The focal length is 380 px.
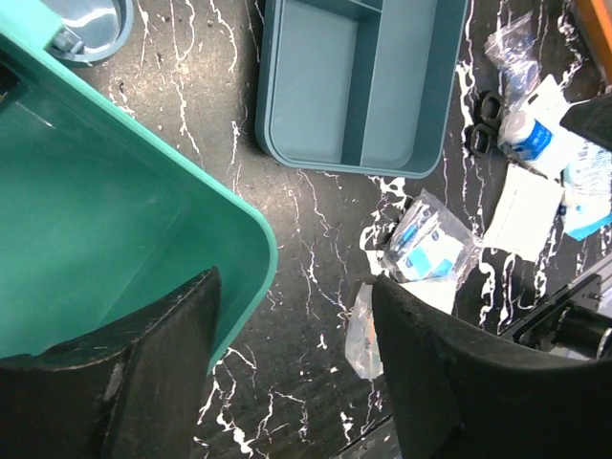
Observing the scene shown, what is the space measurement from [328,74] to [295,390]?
0.26 m

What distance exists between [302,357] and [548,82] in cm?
37.9

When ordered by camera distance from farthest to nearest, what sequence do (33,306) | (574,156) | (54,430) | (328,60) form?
(574,156) > (328,60) > (33,306) > (54,430)

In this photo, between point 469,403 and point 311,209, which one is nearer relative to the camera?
point 469,403

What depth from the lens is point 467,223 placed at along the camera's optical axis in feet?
1.25

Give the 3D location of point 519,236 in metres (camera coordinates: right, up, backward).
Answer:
(0.251, -0.005, -0.423)

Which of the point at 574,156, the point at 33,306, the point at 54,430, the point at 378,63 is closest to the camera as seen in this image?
the point at 54,430

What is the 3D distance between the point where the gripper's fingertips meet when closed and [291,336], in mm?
170

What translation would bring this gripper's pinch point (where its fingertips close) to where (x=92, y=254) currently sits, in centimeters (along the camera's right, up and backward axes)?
(-11.9, 0.6, -6.8)

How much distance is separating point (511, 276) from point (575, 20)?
0.28 metres

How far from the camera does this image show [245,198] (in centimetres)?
26.0

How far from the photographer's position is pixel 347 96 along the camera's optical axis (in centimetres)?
27.6

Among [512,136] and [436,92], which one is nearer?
[436,92]

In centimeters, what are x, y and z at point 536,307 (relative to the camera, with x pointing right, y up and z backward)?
(31.9, -10.1, -49.8)

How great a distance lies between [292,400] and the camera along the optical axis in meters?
0.32

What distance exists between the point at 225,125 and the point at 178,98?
3.2 centimetres

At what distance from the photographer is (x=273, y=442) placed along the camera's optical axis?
0.33 meters

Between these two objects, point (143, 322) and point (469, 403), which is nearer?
point (469, 403)

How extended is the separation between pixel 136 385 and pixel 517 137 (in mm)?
377

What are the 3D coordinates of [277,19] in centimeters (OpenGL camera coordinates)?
(-1.2, 12.1, -21.3)

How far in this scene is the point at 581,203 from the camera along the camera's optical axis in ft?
1.49

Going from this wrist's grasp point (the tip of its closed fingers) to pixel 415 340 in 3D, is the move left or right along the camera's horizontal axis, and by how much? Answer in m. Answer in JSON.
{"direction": "right", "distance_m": 0.031}

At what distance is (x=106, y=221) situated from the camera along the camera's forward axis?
0.710ft

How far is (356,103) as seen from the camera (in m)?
0.27

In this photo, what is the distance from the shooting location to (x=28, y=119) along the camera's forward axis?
0.612ft

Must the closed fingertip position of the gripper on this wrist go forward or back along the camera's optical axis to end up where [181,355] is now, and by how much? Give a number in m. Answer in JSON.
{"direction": "back", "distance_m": 0.047}

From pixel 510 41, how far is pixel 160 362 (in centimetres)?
38.7
